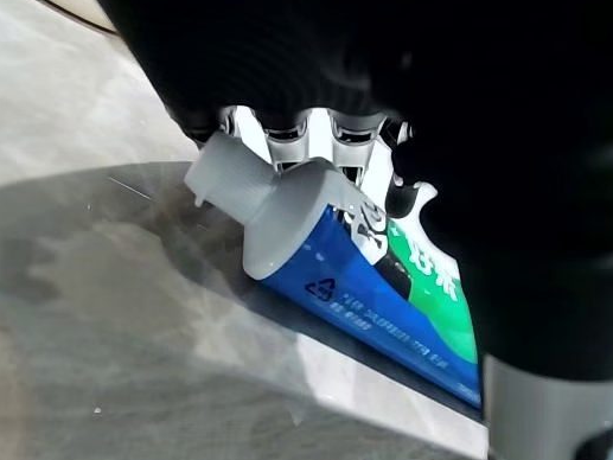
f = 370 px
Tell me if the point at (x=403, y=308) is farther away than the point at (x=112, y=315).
yes
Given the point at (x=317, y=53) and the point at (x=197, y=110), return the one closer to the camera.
the point at (x=317, y=53)
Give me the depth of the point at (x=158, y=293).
around 12.2 cm
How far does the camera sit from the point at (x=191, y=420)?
around 12.2 cm
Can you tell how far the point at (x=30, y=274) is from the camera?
around 10.3 cm
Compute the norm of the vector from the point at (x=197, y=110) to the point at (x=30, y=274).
around 6.2 cm
